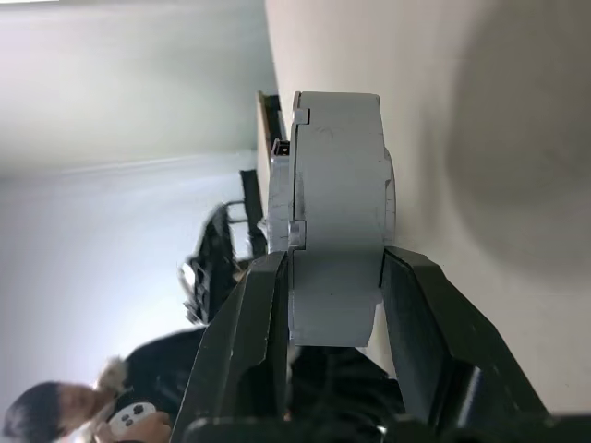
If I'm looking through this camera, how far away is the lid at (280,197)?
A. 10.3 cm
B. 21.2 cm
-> A
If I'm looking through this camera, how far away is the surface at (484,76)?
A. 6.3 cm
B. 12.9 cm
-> B
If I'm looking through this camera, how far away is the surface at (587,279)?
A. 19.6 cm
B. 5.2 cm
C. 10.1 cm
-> C
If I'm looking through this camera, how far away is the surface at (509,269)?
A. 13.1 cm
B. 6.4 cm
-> A
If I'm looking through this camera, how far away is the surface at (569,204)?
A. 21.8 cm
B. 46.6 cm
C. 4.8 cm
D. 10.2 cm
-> D
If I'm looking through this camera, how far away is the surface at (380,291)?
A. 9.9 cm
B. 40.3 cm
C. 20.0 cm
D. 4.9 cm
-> A
